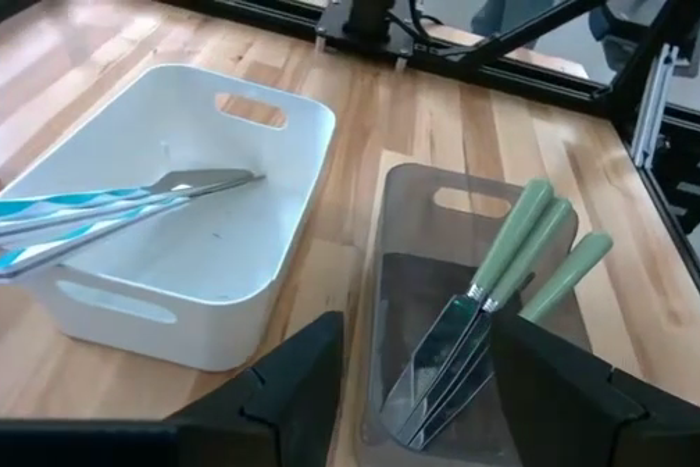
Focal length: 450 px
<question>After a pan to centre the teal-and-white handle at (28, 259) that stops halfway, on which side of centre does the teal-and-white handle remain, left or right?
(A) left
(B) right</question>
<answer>(A)</answer>
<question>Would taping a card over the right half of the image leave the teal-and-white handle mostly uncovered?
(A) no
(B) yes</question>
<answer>(B)</answer>
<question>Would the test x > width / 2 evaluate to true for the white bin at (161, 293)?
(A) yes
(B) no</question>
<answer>(B)</answer>
